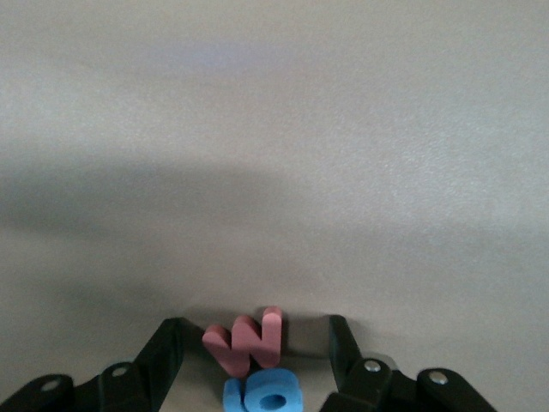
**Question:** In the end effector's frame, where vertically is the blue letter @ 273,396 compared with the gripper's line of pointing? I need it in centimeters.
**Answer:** Down: 2.3 cm

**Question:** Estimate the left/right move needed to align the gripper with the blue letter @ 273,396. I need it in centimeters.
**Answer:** Right: 0.9 cm

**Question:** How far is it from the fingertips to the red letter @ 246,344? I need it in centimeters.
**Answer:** 1.9 cm

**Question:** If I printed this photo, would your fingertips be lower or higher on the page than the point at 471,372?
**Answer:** Higher

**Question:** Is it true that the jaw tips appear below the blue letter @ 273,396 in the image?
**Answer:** No

